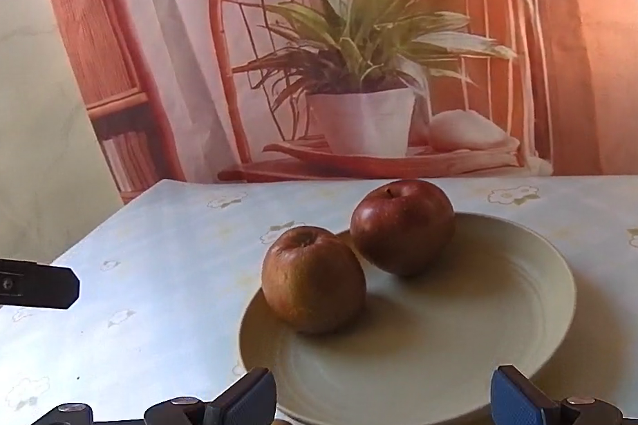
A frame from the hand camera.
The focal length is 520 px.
In the photo, does the brownish apple located at <312, 278> lie right or left of the plate located at <416, 362>?
Answer: left
If the brownish apple located at <312, 278> marks the destination, how far should the red apple located at <401, 224> travel left/right, up/down and forward/back as the camera sees it? Answer in inches. Positive means right and down and forward.
Answer: [-2.0, 1.2, -0.8]
Compared with 1.2 inches, is the brownish apple located at <312, 278> wider?
Answer: yep
Within the camera frame, is the red apple located at <401, 224> situated up or down from the plate located at <416, 362>?
Answer: up
is the red apple located at <401, 224> less than 4.4 inches across
Answer: yep
